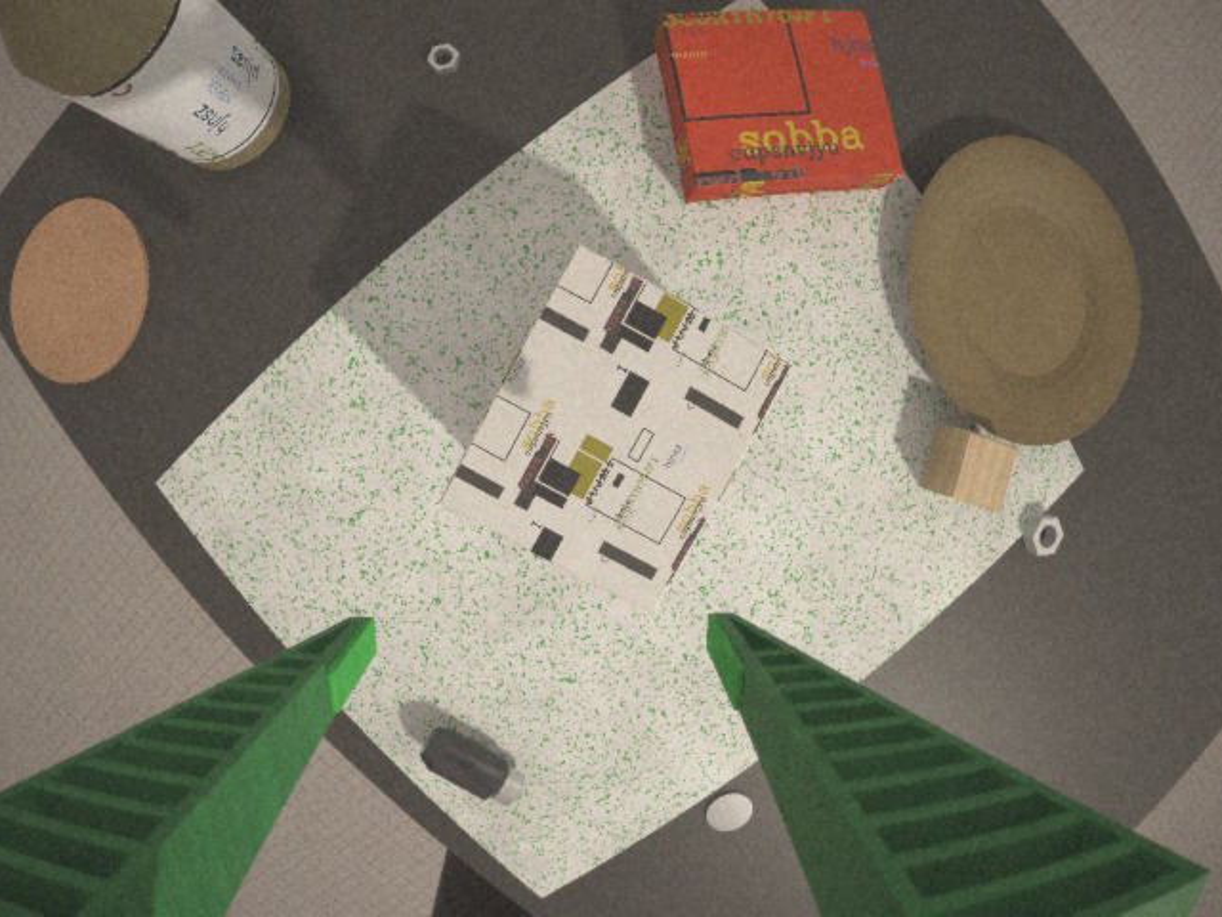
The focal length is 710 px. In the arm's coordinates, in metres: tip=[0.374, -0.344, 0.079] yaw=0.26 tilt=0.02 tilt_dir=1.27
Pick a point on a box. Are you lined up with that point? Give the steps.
Box: at (615, 430)
Spot straight below the gripper: (551, 502)
Error right in the image ~ 0.022 m
Error up in the image ~ 0.039 m
Image right, in the arm's axes = (cos(yaw), sin(yaw)) = (cos(0.26), sin(0.26)) = (0.966, 0.257)
Image up, in the arm's axes = (-sin(yaw), cos(yaw)) = (-0.257, 0.966)
Move = error right * image right + error up * image up = 0.022 * (0.966, 0.257) + 0.039 * (-0.257, 0.966) = (0.011, 0.043) m
New position = tip + move = (0.374, -0.344) + (0.011, 0.043) = (0.385, -0.301) m
Length of the move = sqrt(0.011**2 + 0.043**2) = 0.044 m
Lined up (within 0.02 m)? 0.044 >= 0.02, so no
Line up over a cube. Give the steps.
Cube: at (969, 467)
Spot straight below the gripper: (551, 502)
Error right in the image ~ 0.186 m
Error up in the image ~ 0.015 m
Image right, in the arm's axes = (cos(yaw), sin(yaw)) = (cos(0.26), sin(0.26)) = (0.966, 0.257)
Image up, in the arm's axes = (-sin(yaw), cos(yaw)) = (-0.257, 0.966)
Move = error right * image right + error up * image up = 0.186 * (0.966, 0.257) + 0.015 * (-0.257, 0.966) = (0.176, 0.062) m
New position = tip + move = (0.374, -0.344) + (0.176, 0.062) = (0.550, -0.282) m
Length of the move = sqrt(0.176**2 + 0.062**2) = 0.187 m
Lined up before the move (within 0.02 m)? 0.187 >= 0.02, so no
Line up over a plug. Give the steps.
Plug: at (472, 767)
Spot straight below the gripper: (551, 502)
Error right in the image ~ -0.040 m
Error up in the image ~ -0.122 m
Image right, in the arm's axes = (cos(yaw), sin(yaw)) = (cos(0.26), sin(0.26)) = (0.966, 0.257)
Image up, in the arm's axes = (-sin(yaw), cos(yaw)) = (-0.257, 0.966)
Move = error right * image right + error up * image up = -0.040 * (0.966, 0.257) + (-0.122) * (-0.257, 0.966) = (-0.007, -0.128) m
New position = tip + move = (0.374, -0.344) + (-0.007, -0.128) = (0.367, -0.472) m
Length of the move = sqrt((-0.007)**2 + (-0.128)**2) = 0.128 m
Lined up before the move (within 0.02 m)? 0.128 >= 0.02, so no
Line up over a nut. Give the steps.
Nut: at (442, 52)
Spot straight below the gripper: (551, 502)
Error right in the image ~ -0.045 m
Error up in the image ~ 0.209 m
Image right, in the arm's axes = (cos(yaw), sin(yaw)) = (cos(0.26), sin(0.26)) = (0.966, 0.257)
Image up, in the arm's axes = (-sin(yaw), cos(yaw)) = (-0.257, 0.966)
Move = error right * image right + error up * image up = -0.045 * (0.966, 0.257) + 0.209 * (-0.257, 0.966) = (-0.097, 0.190) m
New position = tip + move = (0.374, -0.344) + (-0.097, 0.190) = (0.277, -0.154) m
Length of the move = sqrt((-0.097)**2 + 0.190**2) = 0.213 m
Lined up before the move (within 0.02 m)? 0.213 >= 0.02, so no
